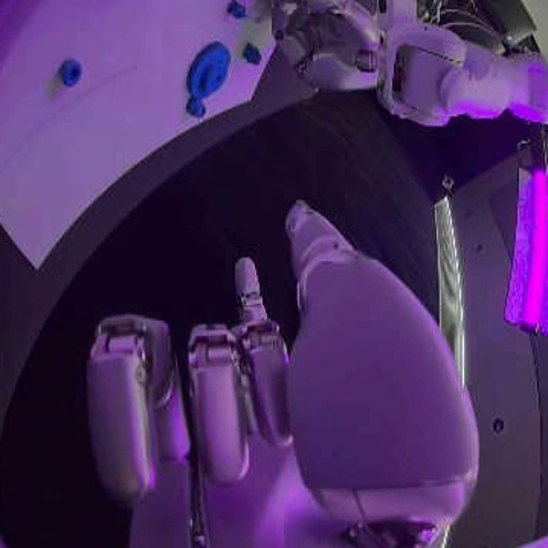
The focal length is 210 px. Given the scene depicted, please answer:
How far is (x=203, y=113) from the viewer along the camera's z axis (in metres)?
0.243

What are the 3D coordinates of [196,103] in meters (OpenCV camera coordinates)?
(-0.105, -0.179, 0.231)

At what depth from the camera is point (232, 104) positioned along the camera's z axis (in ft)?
1.067

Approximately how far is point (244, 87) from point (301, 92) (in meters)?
0.357

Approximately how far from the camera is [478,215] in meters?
1.502

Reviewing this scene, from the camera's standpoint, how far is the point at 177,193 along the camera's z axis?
0.355 metres

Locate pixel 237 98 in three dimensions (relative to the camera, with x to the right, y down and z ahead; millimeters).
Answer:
(-71, -250, 323)

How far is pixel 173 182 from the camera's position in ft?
1.147

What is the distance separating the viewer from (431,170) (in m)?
2.124

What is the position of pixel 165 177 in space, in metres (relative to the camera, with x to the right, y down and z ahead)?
(-0.193, -0.138, 0.331)

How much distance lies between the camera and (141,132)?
0.639ft

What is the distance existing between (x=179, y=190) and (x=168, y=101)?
169mm

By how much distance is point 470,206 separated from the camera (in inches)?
64.60

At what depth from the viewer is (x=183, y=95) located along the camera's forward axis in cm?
21.5
